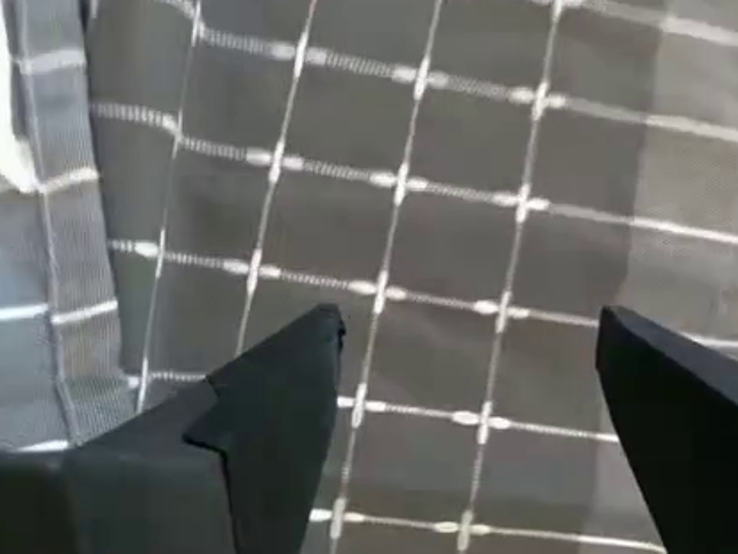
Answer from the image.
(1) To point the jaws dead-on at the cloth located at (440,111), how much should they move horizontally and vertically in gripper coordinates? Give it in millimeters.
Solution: left 9, up 33
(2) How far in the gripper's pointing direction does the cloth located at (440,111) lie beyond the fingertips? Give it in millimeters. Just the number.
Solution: 69
